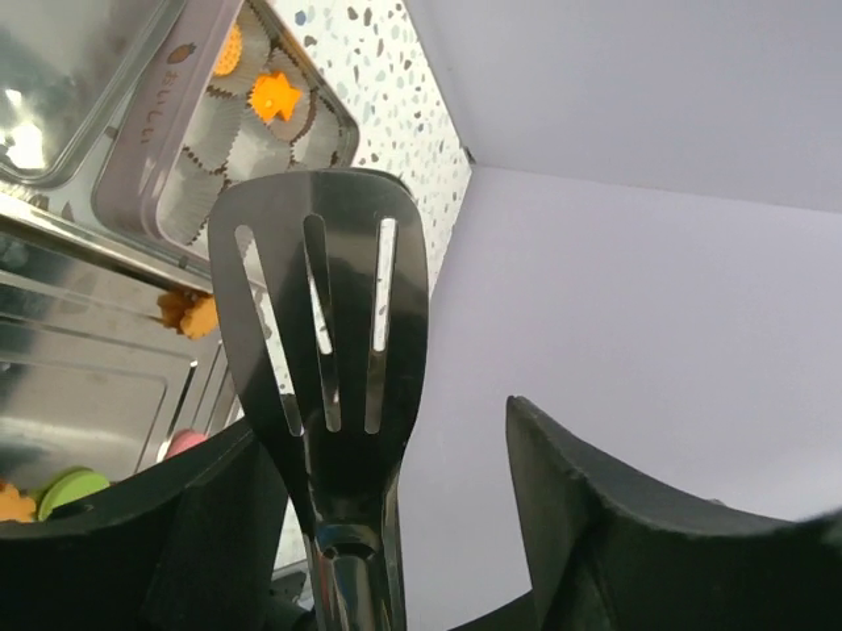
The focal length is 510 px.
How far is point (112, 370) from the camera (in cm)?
36.5
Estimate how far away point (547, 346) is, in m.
0.883
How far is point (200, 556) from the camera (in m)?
0.082
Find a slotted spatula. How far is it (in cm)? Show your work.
Position in the image: (334, 437)
Edges: (244, 408), (420, 395)
Span in pixels = sqrt((420 - 244)^2 + (408 - 395)^2) = 176 px
Actual span ≈ 3.4 cm
Distance from the camera = focal length * actual span / span in pixels = 510 * 3.4 / 176 = 9.9 cm
